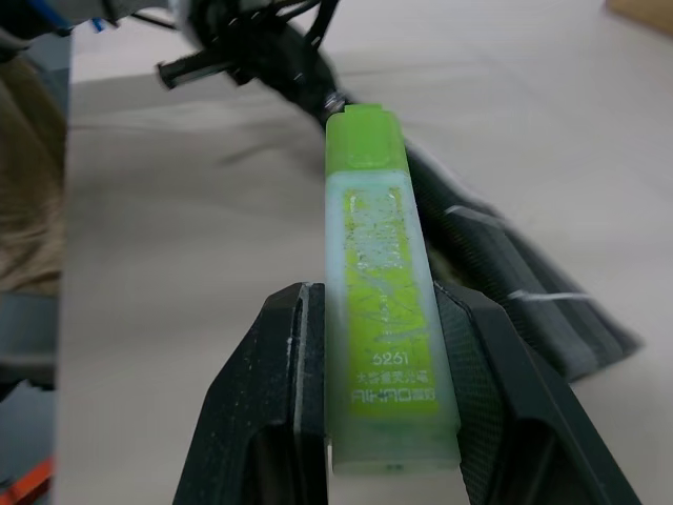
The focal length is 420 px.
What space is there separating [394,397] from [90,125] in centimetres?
36.7

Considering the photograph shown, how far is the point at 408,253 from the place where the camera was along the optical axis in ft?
0.308

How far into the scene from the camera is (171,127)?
0.336m

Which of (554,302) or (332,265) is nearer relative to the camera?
(332,265)

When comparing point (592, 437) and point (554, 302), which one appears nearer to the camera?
point (592, 437)

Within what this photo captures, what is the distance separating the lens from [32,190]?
2.715 feet

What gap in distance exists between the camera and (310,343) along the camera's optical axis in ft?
0.240

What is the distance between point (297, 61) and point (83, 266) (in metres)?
0.175

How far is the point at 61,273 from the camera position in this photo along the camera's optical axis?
9.83 inches

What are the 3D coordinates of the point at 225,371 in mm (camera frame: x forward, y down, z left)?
(65, 19, 16)

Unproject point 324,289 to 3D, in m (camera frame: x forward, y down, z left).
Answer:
(0.090, 0.009, 0.001)

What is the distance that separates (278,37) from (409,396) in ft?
0.742

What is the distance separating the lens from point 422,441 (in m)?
0.069

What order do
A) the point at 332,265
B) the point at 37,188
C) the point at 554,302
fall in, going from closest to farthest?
the point at 332,265, the point at 554,302, the point at 37,188

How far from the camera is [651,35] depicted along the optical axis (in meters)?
0.445

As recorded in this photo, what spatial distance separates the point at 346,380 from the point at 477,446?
24mm

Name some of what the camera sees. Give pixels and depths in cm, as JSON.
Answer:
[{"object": "highlighter", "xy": [378, 306], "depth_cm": 8.4}]

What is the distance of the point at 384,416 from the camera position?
0.071 meters
